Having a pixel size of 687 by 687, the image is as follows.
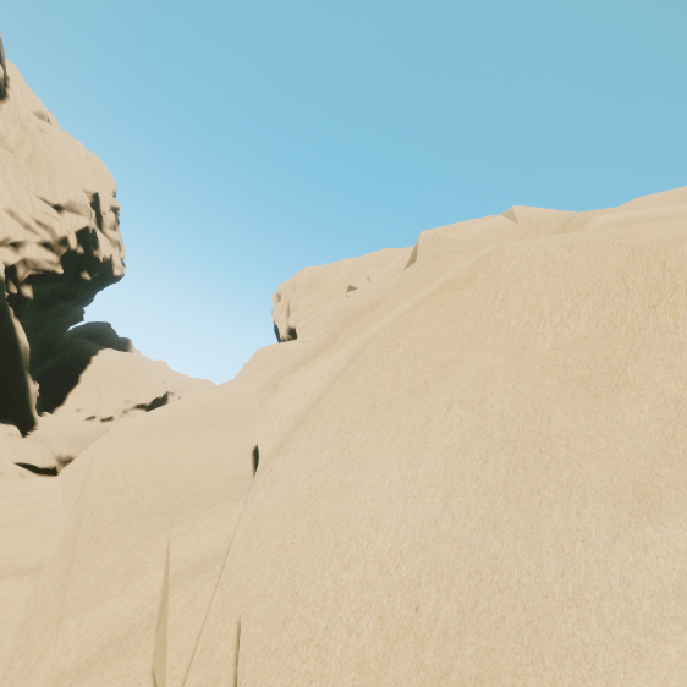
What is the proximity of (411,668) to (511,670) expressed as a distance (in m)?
0.30

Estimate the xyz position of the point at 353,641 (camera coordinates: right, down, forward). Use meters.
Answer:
(0.04, 1.02, 1.29)

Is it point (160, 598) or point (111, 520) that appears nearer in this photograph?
point (160, 598)

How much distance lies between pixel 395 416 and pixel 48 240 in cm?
5285

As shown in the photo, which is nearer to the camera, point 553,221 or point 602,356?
point 602,356

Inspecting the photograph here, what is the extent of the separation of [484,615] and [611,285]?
6.03 ft

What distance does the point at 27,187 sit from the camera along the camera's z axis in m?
42.3

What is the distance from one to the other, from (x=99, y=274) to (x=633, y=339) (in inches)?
2636

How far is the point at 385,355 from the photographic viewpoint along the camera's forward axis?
238 centimetres

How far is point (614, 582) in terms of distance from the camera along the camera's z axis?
1.24 meters

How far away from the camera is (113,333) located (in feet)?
246

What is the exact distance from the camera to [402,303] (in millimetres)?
3018

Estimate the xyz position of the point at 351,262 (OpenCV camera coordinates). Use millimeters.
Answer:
(573, -5598, 27657)

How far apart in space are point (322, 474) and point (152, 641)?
4.08 ft

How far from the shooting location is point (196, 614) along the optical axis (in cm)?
184

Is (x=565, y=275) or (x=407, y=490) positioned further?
(x=565, y=275)

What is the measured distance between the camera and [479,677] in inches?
44.9

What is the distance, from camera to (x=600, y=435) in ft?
5.39

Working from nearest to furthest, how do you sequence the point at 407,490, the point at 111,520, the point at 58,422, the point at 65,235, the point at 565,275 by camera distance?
the point at 407,490, the point at 565,275, the point at 111,520, the point at 58,422, the point at 65,235

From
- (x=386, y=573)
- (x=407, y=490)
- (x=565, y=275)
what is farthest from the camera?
(x=565, y=275)

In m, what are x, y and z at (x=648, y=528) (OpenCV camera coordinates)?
(1.06, 0.65, 1.33)

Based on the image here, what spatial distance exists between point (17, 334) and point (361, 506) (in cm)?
4853

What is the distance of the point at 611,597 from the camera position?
1.22m
